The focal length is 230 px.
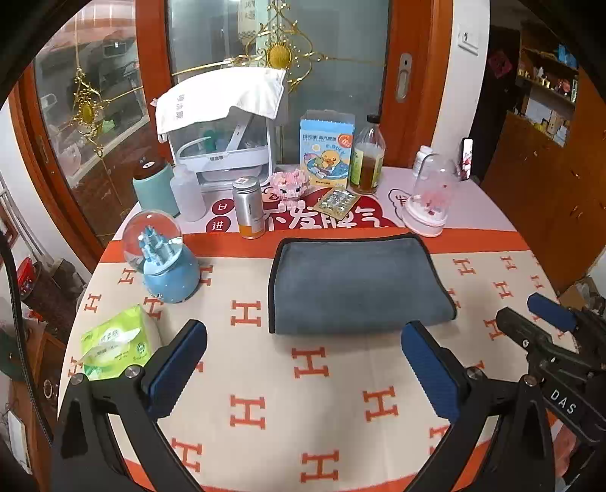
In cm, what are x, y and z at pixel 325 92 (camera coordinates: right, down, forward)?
(6.7, -46.8, 54.1)

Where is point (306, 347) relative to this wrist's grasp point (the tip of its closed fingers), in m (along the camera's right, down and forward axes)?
(0.007, 0.092, 0.180)

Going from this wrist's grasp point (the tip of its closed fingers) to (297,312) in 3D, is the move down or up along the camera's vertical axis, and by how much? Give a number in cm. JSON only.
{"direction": "down", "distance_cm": 4.3}

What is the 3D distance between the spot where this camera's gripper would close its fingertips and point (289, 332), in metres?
0.189

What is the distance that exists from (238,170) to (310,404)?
1.716 feet

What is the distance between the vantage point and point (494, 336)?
0.298 m

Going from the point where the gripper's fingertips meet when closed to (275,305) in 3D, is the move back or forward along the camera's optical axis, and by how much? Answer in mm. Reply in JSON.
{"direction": "forward", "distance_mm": 193}

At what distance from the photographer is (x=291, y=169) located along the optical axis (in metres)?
0.643

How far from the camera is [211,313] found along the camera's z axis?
1.120 ft

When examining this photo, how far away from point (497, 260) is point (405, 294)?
31.6cm

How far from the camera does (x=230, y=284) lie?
378 mm

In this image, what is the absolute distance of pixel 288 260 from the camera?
39.6cm

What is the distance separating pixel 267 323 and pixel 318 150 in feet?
1.310

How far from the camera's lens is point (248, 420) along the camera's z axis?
0.238 metres

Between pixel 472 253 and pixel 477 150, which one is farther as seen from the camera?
pixel 477 150

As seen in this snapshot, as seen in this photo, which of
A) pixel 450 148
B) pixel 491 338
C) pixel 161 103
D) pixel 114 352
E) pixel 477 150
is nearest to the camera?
pixel 114 352

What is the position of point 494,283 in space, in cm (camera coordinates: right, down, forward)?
(41.8, 5.8, 37.5)

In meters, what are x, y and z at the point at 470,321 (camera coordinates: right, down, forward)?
(0.301, 0.116, 0.324)

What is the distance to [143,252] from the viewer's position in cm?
29.2

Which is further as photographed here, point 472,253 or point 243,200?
point 472,253

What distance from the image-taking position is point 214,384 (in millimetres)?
268

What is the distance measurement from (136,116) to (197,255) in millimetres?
1864

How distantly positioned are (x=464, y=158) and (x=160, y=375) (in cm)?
90.7

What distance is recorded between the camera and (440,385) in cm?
6.8

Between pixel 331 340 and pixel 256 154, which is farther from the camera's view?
pixel 256 154

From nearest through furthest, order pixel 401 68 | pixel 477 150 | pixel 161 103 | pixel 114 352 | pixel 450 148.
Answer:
pixel 114 352 → pixel 161 103 → pixel 401 68 → pixel 450 148 → pixel 477 150

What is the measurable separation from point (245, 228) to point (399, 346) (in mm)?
336
